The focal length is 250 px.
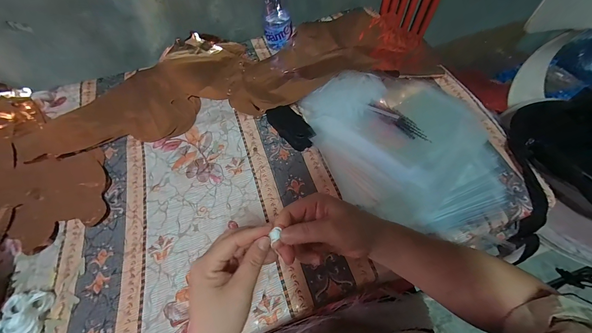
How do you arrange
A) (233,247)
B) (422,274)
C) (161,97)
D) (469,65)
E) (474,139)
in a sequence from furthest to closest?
1. (469,65)
2. (161,97)
3. (474,139)
4. (422,274)
5. (233,247)

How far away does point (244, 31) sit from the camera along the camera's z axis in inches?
23.41

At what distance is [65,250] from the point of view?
384 millimetres

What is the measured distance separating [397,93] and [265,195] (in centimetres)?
32.4

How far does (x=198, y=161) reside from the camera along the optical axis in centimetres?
46.6

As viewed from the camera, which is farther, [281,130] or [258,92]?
[258,92]

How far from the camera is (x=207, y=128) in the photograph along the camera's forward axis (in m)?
0.499

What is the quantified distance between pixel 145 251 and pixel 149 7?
46.3 cm

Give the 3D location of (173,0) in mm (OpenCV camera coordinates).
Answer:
(-246, -333, 506)

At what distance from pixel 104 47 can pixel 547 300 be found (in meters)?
0.792

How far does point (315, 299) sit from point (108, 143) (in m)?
0.472

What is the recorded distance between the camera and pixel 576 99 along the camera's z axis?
0.453 metres

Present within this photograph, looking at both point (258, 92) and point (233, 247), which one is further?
point (258, 92)

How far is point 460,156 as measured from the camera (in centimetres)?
40.8

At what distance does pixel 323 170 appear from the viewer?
43.7 cm

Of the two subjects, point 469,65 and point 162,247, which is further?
point 469,65

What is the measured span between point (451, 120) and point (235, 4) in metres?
0.488

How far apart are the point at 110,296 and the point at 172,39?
519mm

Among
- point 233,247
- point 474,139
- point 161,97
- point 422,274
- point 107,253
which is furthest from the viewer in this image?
point 161,97

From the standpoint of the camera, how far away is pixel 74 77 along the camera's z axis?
21.85 inches

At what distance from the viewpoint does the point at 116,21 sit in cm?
48.5

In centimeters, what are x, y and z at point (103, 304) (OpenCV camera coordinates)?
(-26.0, 18.6, 33.9)

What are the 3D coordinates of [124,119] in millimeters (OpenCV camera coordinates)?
(-343, -94, 503)
